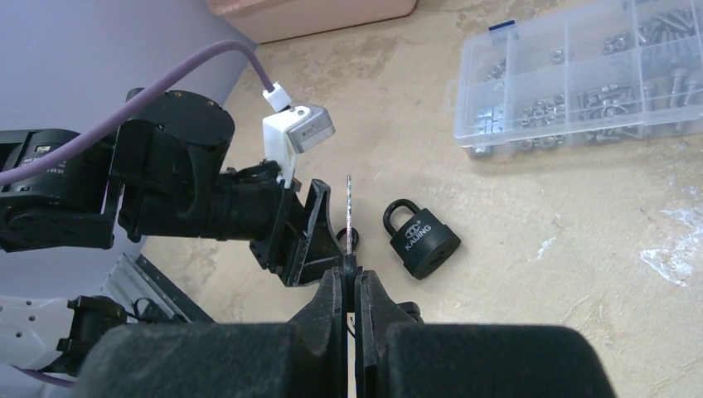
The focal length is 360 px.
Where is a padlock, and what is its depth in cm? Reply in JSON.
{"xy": [425, 242], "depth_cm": 34.1}
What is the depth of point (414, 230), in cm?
35.5
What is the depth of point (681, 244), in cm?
26.0
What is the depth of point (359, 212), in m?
0.437
